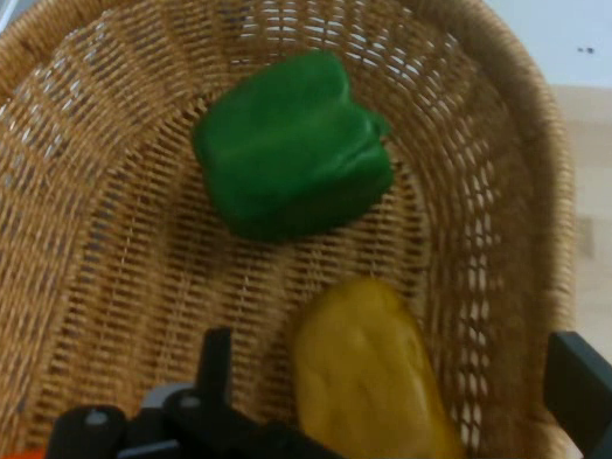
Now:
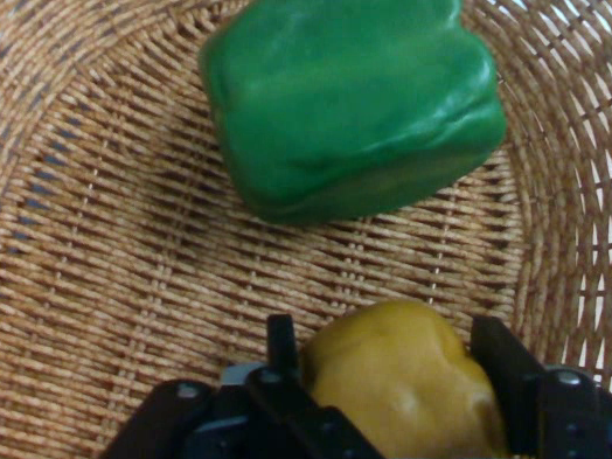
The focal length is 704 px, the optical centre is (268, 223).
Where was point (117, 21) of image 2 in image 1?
[140, 114]
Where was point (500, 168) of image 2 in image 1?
[413, 187]
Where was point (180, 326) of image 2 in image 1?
[199, 319]
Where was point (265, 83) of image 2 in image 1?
[229, 150]
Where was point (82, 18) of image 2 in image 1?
[116, 114]
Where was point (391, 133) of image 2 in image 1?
[311, 173]
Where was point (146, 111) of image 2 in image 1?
[165, 174]
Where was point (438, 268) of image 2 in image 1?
[374, 261]
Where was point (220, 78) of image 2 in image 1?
[201, 150]
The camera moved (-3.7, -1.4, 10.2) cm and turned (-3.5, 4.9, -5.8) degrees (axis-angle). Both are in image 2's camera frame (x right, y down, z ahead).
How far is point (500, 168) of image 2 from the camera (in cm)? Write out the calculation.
In image 1: (413, 187)
Lens distortion: small
With the camera's turn undone = (413, 187) rotated by (3.5, -4.9, 5.8) degrees = (357, 156)
Disparity in x = 357 - 500 = -143 px
Pixels from centre = 357 - 268 = 89 px
Depth = (focal length · move right - pixels from centre · move ahead) / disparity = (704 · (-3.7) - 89 · 10.2) / (-143) = (-2604.8 - 907.8) / (-143) = -3512.6 / (-143) = 24.6 cm
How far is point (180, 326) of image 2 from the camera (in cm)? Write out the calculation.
In image 1: (199, 319)
Lens distortion: small
With the camera's turn undone = (199, 319) rotated by (3.5, -4.9, 5.8) degrees = (131, 266)
Disparity in y = 266 - 326 = -60 px
Pixels from centre = 266 - 223 = 43 px
Depth = (focal length · move down - pixels from centre · move ahead) / disparity = (704 · (-1.4) - 43 · 10.2) / (-60) = (-985.6 - 438.6) / (-60) = -1424.2 / (-60) = 23.7 cm
